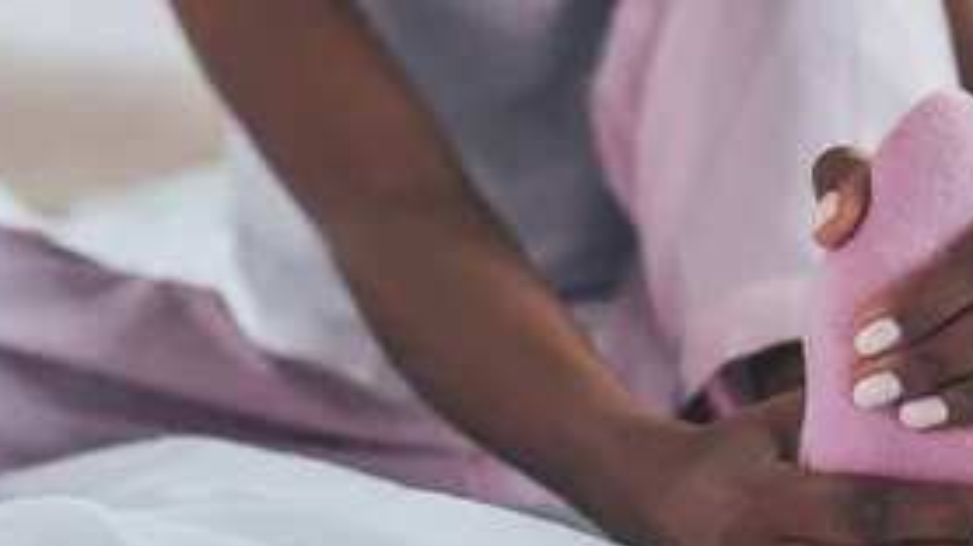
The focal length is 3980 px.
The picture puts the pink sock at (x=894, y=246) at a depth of 1.45 m.
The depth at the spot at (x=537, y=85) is 1.96 m.
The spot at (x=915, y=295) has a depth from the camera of 1.45 m.
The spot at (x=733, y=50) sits 1.78 m from the camera.
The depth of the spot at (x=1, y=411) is 1.80 m.
